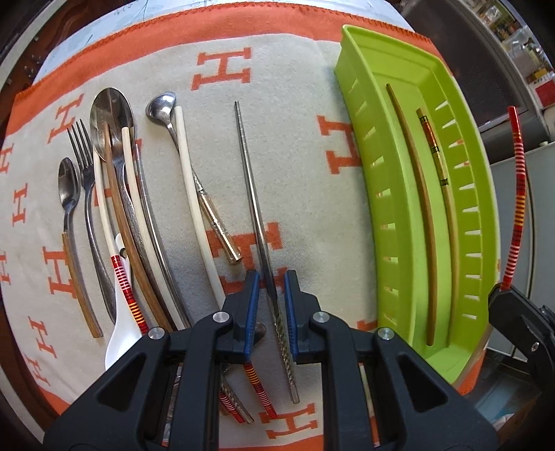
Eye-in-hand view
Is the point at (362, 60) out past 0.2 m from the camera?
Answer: No.
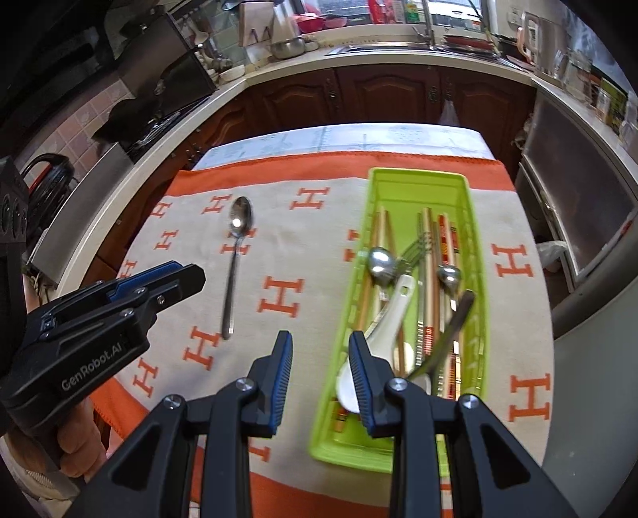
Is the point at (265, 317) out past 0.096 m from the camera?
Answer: Yes.
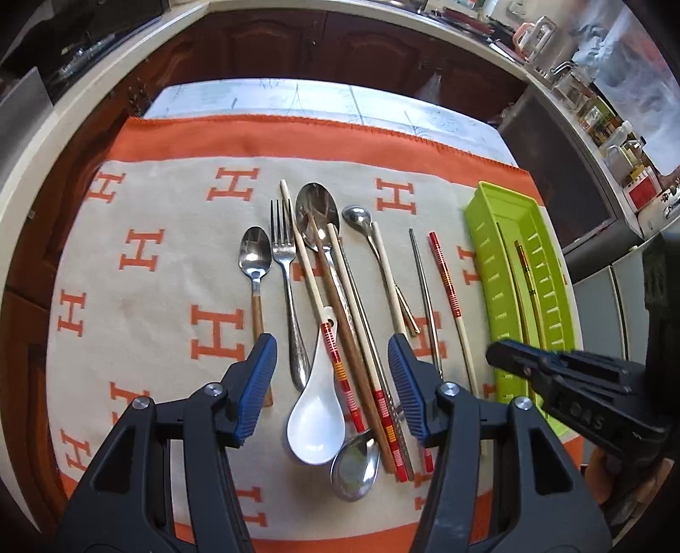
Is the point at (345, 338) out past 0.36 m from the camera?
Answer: No.
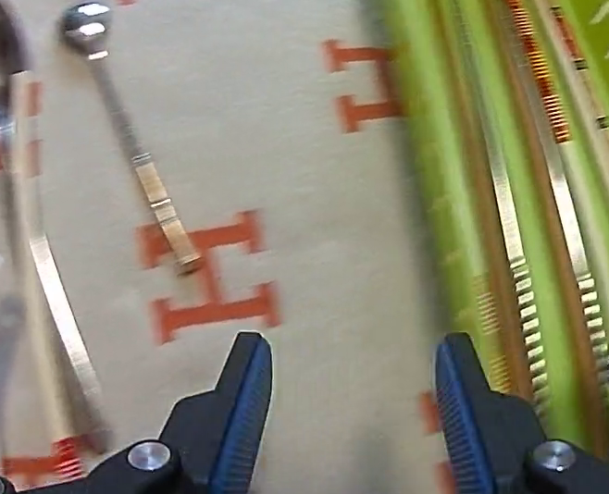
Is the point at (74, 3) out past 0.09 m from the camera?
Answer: Yes.
